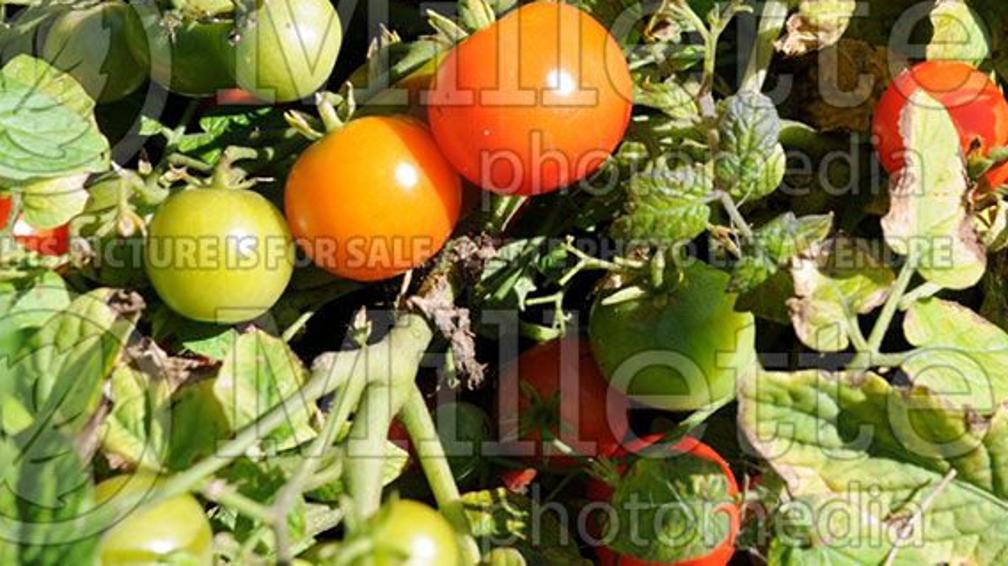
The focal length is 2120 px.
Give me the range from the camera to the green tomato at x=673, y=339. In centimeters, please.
35.0 centimeters from the camera.

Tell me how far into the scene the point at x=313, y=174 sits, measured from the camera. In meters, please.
About 0.346 meters.

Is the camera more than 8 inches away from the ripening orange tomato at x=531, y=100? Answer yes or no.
yes

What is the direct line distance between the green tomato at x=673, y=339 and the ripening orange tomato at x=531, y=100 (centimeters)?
I get 4.8 centimeters.

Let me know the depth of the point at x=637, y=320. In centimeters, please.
Roughly 35.3 centimeters from the viewpoint.

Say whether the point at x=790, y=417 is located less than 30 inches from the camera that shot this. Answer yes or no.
yes

